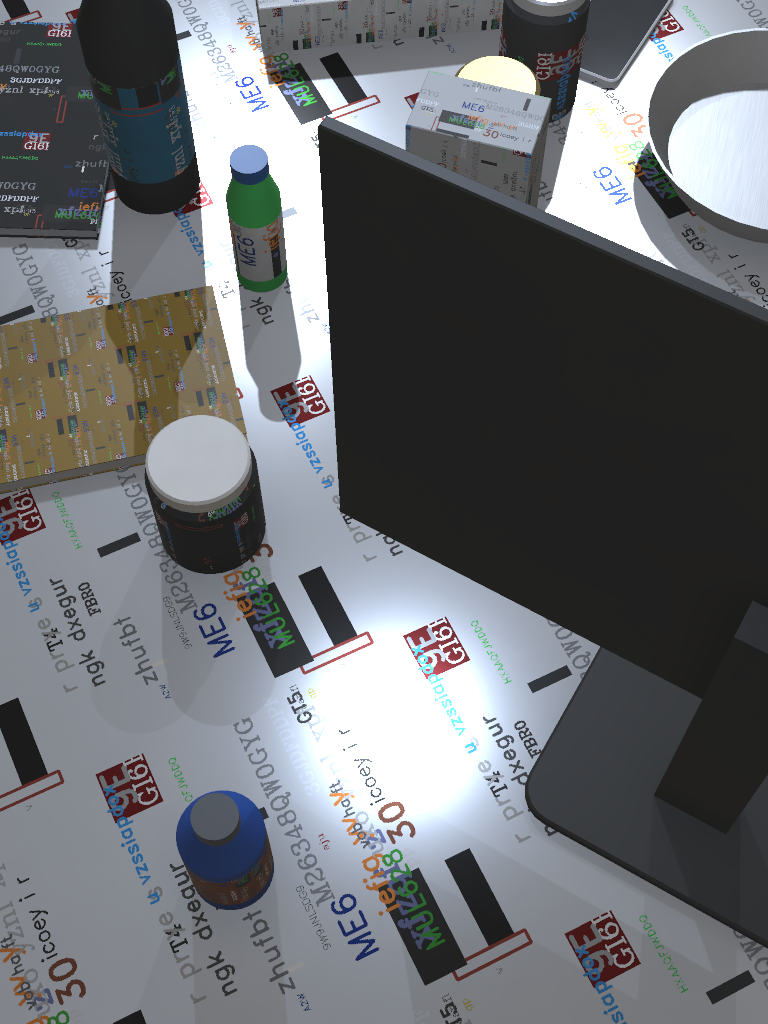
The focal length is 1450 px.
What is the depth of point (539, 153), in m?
1.166
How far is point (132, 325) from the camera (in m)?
1.207
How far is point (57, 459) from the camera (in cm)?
114.4
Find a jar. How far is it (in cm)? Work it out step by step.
Pixel: (205, 494)
Edge pixels: (153, 509), (258, 479)
Apparent span = √((258 − 153)² + (509 − 479)²) = 109 px
Real span ≈ 7.8 cm
Depth = focal length × real span ÷ apparent span = 1450 × 7.8 ÷ 109 = 103.8 cm
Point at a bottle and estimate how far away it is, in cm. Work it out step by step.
Pixel: (256, 221)
Edge pixels: (229, 222), (282, 214)
Apparent span = √((282 − 229)² + (222 − 214)²) = 54 px
Real span ≈ 4.4 cm
Depth = focal length × real span ÷ apparent span = 1450 × 4.4 ÷ 54 = 118.1 cm
